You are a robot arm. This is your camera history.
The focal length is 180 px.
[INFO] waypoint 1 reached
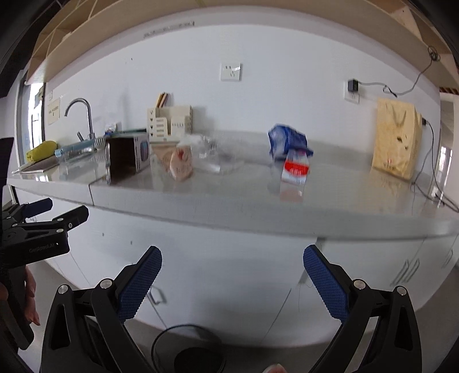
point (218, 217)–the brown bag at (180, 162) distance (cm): 12.8
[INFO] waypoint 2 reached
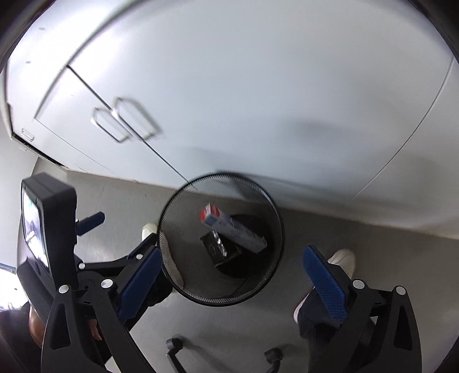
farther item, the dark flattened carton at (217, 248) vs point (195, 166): dark flattened carton at (217, 248)
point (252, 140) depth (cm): 23.1
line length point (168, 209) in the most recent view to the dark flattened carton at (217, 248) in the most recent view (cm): 17.7
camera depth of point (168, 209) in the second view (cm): 34.9
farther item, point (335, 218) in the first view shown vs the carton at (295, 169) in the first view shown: carton at (295, 169) in the first view shown
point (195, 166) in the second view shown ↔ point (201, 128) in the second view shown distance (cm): 13.9
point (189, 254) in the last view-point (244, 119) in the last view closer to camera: point (244, 119) in the last view
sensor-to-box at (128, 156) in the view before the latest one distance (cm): 29.9
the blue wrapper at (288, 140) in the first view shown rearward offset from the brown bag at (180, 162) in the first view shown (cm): 11.9
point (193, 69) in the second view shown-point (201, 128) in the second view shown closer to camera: point (193, 69) in the second view shown
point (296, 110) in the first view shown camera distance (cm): 68.9
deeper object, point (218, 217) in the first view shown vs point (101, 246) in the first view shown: point (101, 246) in the first view shown
